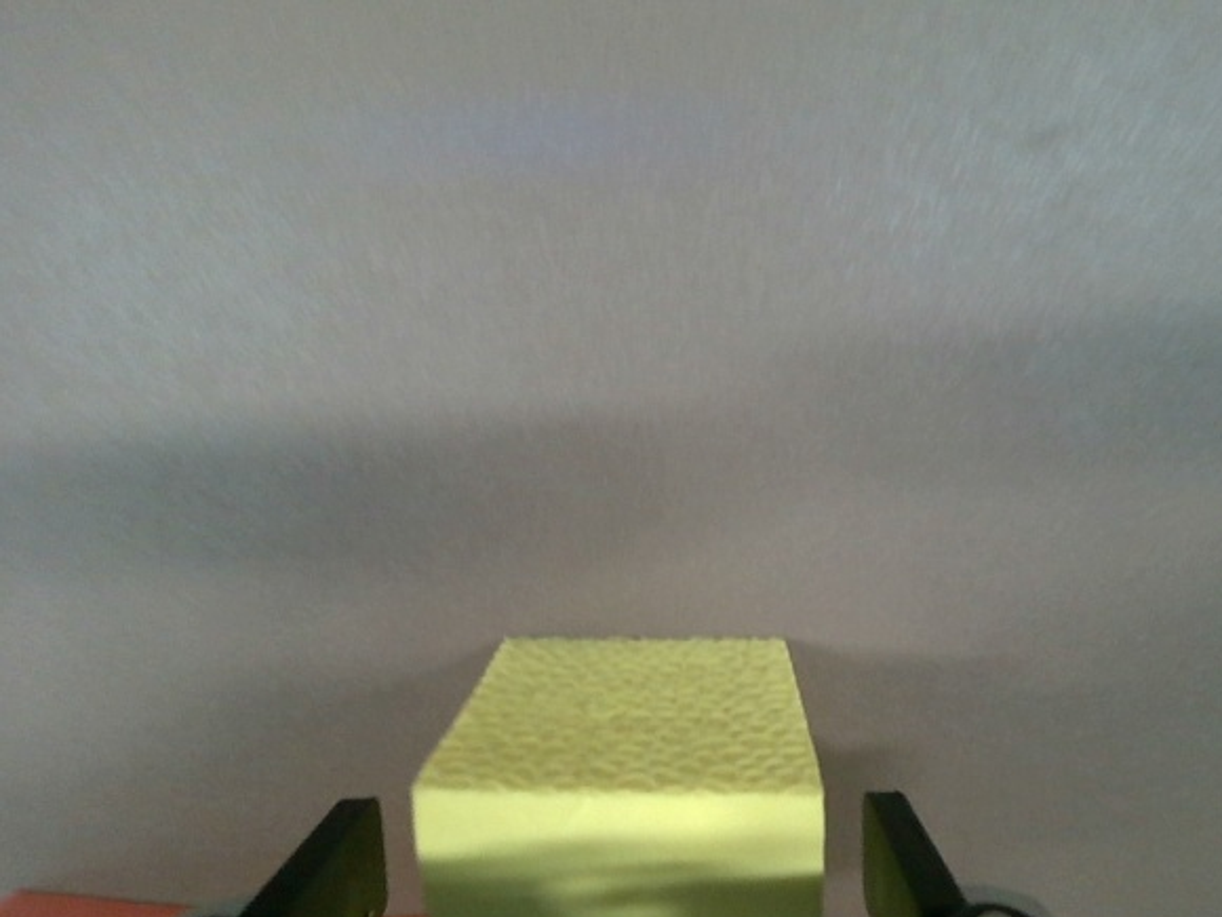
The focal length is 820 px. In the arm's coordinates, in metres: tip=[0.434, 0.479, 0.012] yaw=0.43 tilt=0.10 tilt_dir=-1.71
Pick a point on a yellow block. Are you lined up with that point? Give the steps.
Yellow block: pixel (620, 800)
Spot straight below the gripper: (625, 806)
Error right in the picture: about 0.005 m
Error up in the picture: about 0.028 m
Picture right, in the arm's axes = (cos(yaw), sin(yaw)) = (cos(0.43), sin(0.43)) = (0.909, 0.417)
Picture up, in the arm's axes = (-sin(yaw), cos(yaw)) = (-0.417, 0.909)
Move = error right * picture right + error up * picture up = 0.005 * (0.909, 0.417) + 0.028 * (-0.417, 0.909) = (-0.007, 0.028) m
Target = tip + move = (0.434, 0.479) + (-0.007, 0.028) = (0.427, 0.507) m
Distance to move = sqrt((-0.007)^2 + 0.028^2) = 0.029 m
Lined up (within 0.02 m)? 0.029 >= 0.02, so no
